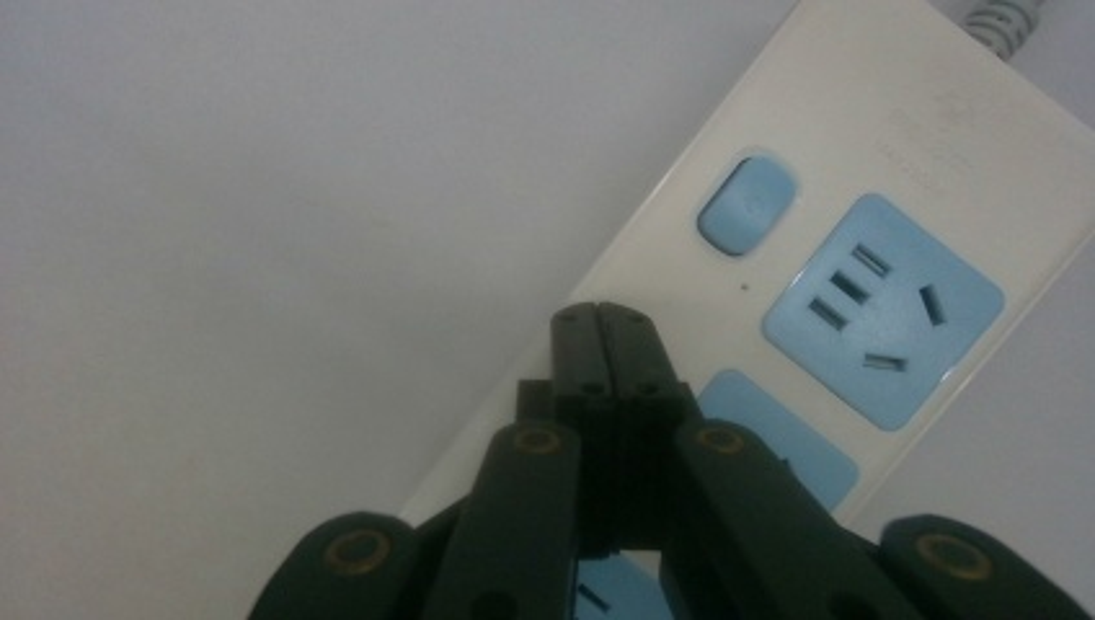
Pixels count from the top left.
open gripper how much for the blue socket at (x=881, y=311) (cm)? Around 3.4 centimeters across.
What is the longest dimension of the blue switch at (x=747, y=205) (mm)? My estimate is 19 millimeters.
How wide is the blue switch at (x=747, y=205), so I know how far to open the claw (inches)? That'd be about 0.5 inches.
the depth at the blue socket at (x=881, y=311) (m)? It's about 0.107 meters away.
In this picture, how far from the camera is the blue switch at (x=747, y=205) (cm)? It's 10.6 centimeters away.
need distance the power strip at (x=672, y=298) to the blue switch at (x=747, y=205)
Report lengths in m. Just about 0.022 meters.
